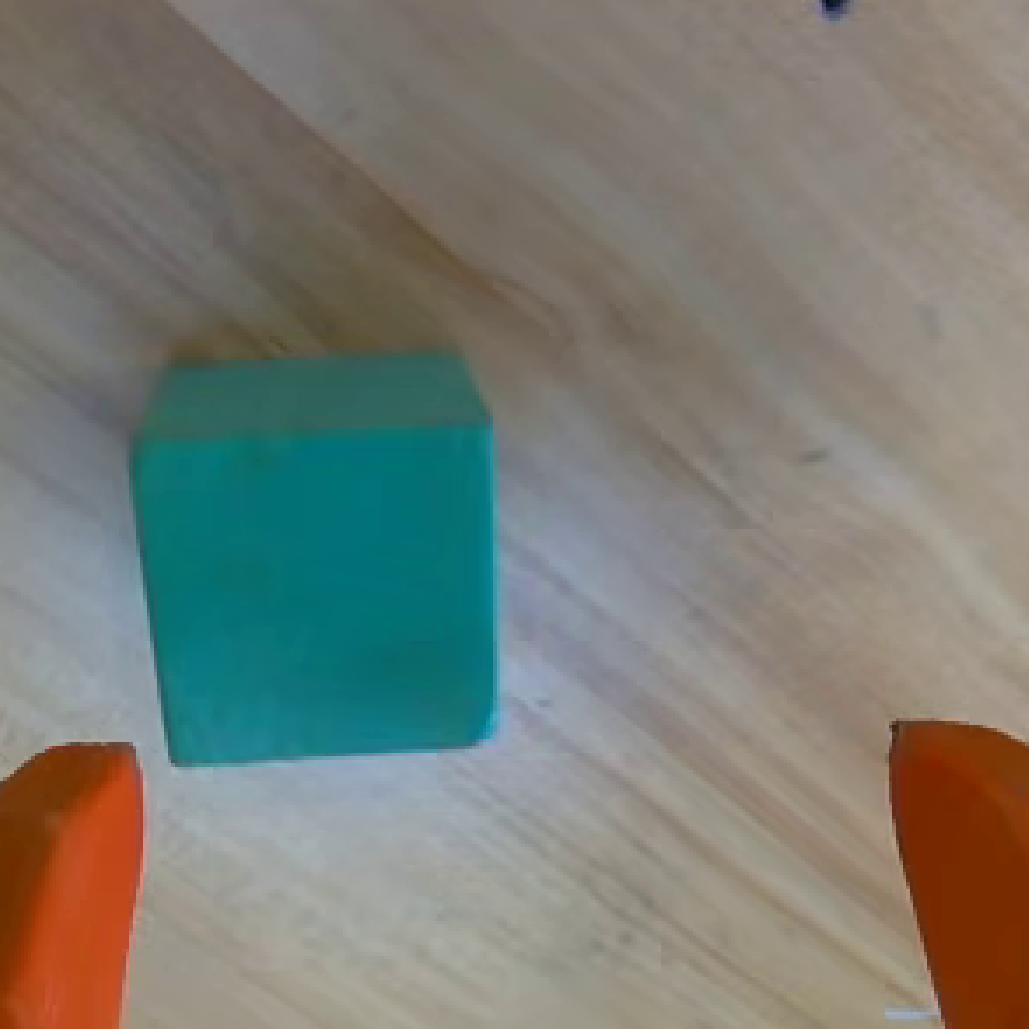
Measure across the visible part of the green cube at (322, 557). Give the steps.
Actual size ≈ 3.9 cm
Endpoints: (146, 569), (492, 546)
Size in the image = sqrt((492 - 146)^2 + (569 - 546)^2) = 347 px
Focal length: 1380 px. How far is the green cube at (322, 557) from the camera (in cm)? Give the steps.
Distance = focal length * actual size / size in the image = 1380 * 3.9 / 347 = 15.5 cm
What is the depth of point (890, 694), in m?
0.215
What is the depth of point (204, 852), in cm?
21.8
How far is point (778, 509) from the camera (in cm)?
20.0
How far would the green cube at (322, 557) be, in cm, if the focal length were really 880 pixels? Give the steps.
Distance = focal length * actual size / size in the image = 880 * 3.9 / 347 = 9.9 cm
